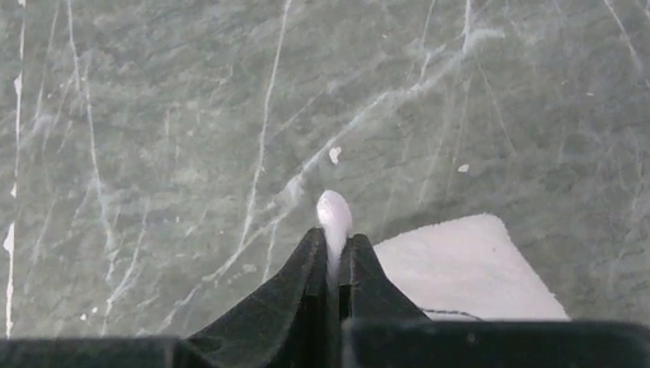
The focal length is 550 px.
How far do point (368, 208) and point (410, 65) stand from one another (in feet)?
0.283

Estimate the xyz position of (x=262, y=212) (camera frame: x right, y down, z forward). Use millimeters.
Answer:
(-38, 17, 341)

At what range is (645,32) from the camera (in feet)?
0.882

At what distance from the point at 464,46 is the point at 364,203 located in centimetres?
10.5

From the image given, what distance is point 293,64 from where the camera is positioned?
1.136 ft

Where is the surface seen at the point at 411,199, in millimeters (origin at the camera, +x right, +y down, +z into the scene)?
(49, 9, 305)

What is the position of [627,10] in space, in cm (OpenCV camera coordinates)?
(15.7, -9.0, 27.3)

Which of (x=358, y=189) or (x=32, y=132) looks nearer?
(x=358, y=189)

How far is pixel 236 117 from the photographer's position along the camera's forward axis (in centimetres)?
35.7

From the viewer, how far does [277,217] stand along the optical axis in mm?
336

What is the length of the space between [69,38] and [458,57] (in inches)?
11.65

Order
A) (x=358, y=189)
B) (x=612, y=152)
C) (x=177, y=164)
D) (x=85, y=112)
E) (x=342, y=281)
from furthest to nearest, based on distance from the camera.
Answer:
(x=85, y=112)
(x=177, y=164)
(x=358, y=189)
(x=612, y=152)
(x=342, y=281)

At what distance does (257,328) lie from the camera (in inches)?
3.25

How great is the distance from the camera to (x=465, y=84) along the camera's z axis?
0.990 ft

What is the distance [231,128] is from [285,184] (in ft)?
0.178

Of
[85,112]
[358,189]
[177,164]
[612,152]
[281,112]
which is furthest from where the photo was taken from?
[85,112]

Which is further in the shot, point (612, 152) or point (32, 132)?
point (32, 132)

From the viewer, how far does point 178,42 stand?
1.258ft

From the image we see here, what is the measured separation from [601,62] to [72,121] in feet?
1.160

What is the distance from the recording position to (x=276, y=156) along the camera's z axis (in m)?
0.342

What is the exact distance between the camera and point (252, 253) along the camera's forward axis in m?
0.340

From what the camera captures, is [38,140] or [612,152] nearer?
[612,152]

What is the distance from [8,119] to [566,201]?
0.407 metres
